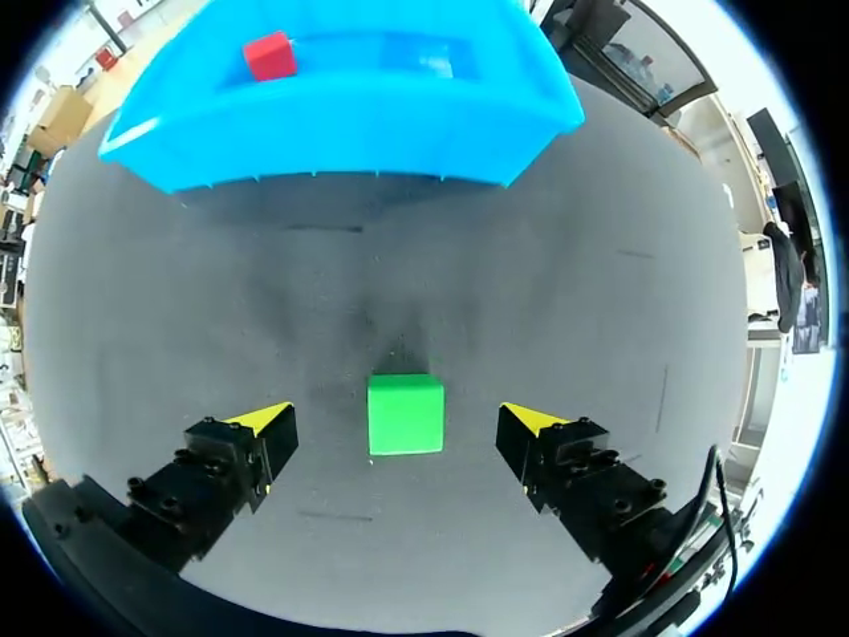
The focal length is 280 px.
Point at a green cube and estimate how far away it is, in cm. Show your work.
Pixel: (405, 414)
Edge pixels: (366, 414), (445, 414)
Size in the image = 445 - 366 = 79 px
Physical size ≈ 2.9 cm
Distance = focal length × physical size / size in the image = 280 × 2.9 / 79 = 10.3 cm
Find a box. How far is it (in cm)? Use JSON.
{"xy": [344, 134], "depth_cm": 9.8}
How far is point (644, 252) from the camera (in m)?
0.148
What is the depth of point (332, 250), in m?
0.129
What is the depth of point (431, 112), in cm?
8.2
